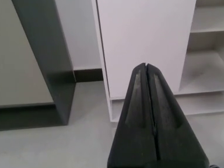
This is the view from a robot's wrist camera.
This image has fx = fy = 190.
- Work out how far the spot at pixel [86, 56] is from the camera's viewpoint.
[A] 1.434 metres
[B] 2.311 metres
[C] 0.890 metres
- C
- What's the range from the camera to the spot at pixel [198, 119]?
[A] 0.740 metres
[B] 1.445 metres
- A
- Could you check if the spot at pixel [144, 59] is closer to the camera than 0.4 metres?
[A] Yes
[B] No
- B
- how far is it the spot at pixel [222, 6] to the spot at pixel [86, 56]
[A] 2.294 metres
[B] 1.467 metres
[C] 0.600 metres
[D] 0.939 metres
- C
